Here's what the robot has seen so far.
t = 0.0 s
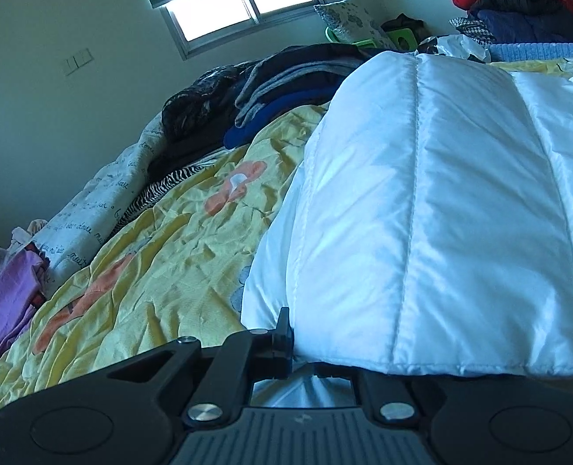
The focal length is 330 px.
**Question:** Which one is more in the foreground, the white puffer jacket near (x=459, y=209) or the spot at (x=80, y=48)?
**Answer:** the white puffer jacket near (x=459, y=209)

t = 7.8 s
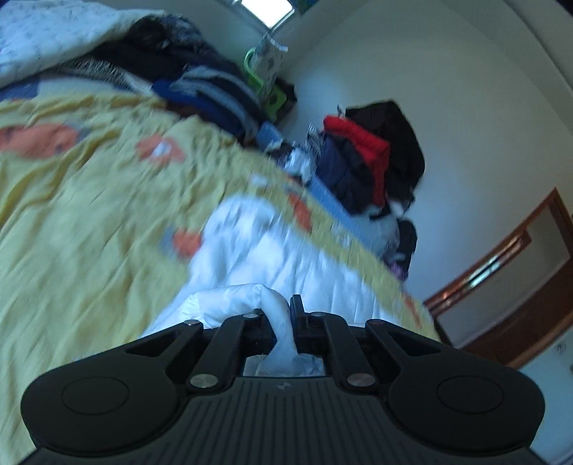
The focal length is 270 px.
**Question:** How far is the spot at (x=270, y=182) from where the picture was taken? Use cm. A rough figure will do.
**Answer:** about 67cm

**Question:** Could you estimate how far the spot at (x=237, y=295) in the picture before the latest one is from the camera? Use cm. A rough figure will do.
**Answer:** about 21cm

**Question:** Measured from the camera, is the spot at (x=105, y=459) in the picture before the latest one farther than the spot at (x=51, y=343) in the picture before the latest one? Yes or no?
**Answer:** no

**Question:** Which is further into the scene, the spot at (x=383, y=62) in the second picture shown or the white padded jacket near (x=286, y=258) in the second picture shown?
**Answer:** the spot at (x=383, y=62) in the second picture shown

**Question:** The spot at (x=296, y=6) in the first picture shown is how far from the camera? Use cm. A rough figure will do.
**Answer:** about 185cm

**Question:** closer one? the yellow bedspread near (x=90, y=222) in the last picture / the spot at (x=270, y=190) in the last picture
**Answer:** the yellow bedspread near (x=90, y=222) in the last picture

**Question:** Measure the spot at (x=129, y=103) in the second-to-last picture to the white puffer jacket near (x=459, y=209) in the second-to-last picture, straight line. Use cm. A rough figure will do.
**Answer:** about 188cm

